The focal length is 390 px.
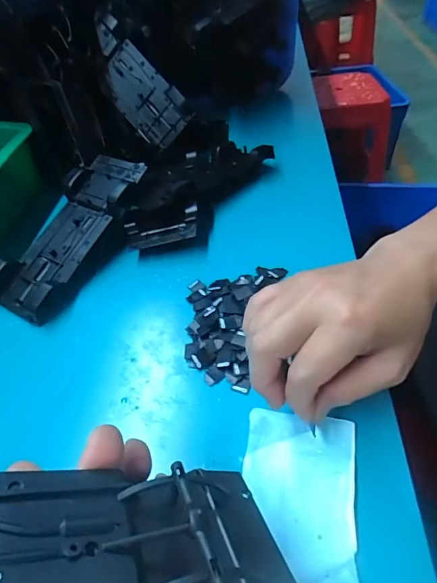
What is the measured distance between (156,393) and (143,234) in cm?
17.6

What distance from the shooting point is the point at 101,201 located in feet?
1.321

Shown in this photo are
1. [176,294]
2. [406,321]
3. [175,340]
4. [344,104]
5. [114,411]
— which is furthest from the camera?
[344,104]

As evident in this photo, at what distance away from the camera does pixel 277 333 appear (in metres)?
0.217

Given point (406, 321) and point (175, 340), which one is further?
point (175, 340)

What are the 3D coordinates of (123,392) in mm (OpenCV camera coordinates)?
(-75, 79, 308)

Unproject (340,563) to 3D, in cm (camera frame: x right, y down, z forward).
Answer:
(6.6, 14.8, 21.9)

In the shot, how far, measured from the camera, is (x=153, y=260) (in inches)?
15.81

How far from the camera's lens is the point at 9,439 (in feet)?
0.954

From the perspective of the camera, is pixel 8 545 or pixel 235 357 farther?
pixel 235 357

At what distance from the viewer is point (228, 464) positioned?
0.265m

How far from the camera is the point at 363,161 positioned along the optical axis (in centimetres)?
164.9

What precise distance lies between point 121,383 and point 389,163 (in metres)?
1.741

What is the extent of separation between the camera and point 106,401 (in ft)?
0.997

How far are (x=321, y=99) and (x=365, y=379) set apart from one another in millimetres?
1221

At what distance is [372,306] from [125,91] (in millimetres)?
429

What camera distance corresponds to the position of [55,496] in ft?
0.496

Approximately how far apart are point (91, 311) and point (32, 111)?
10.22 inches

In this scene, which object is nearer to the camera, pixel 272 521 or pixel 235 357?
pixel 272 521

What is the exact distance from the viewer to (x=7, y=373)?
332mm

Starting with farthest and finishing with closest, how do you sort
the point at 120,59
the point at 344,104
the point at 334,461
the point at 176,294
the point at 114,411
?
the point at 344,104 → the point at 120,59 → the point at 176,294 → the point at 114,411 → the point at 334,461

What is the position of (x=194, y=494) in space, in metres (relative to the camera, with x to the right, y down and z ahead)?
(-0.012, 0.095, 0.186)

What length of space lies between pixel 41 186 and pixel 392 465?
0.510 meters
